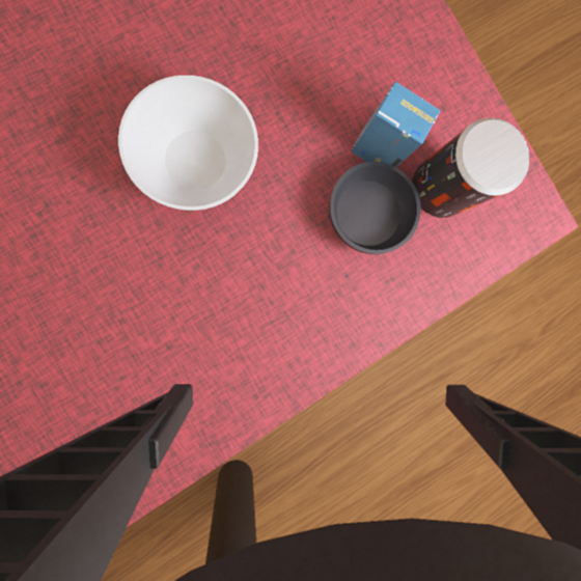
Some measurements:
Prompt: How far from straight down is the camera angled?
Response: About 7°.

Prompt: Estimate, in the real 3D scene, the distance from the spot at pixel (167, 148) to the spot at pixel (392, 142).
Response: About 243mm.

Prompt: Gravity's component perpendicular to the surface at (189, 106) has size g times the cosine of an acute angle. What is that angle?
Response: About 54°.

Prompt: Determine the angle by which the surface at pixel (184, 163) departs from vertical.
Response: About 90°.

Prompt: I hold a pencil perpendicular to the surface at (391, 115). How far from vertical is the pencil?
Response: About 1°.

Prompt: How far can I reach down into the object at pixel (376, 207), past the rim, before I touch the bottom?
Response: About 27mm.

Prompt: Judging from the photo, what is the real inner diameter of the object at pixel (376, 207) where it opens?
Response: About 95mm.

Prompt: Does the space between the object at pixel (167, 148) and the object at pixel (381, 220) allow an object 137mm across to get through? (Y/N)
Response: N.

